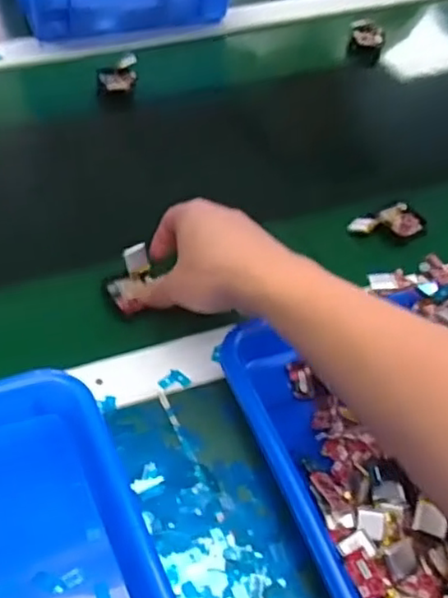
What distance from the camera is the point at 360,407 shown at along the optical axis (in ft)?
1.16

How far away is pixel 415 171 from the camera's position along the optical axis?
157.0cm

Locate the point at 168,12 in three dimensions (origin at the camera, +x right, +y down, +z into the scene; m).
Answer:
(-0.065, -0.296, 0.759)

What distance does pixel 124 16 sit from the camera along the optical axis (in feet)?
2.44

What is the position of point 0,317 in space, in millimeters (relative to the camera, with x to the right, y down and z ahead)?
(-170, 15, 478)

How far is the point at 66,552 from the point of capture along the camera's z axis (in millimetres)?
356

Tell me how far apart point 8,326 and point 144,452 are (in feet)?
0.50

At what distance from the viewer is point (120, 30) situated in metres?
0.75

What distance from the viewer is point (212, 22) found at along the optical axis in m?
0.79

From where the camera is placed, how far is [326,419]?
0.43 metres

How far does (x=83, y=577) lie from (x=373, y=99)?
1.38 metres

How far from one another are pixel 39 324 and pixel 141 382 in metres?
0.10

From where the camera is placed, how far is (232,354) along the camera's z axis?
1.444 ft

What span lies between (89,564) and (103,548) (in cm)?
1.3

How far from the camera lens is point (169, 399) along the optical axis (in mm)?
444

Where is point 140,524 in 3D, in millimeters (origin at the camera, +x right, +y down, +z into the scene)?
(-47, 130, 351)
